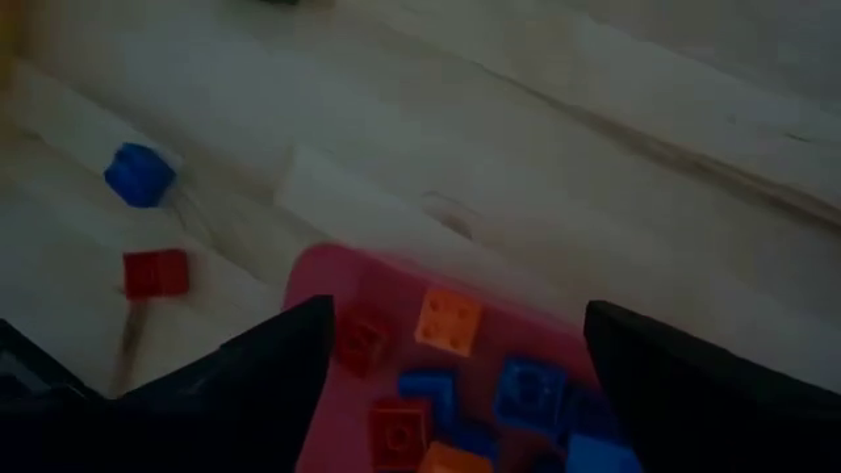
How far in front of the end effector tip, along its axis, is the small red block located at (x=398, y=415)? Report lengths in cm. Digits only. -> 8.2
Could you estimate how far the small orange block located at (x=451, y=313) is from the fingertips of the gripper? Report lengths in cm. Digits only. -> 12.6
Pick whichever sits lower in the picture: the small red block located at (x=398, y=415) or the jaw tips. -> the small red block located at (x=398, y=415)
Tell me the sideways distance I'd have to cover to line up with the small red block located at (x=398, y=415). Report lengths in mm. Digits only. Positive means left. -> 24
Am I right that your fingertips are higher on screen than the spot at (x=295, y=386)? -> yes
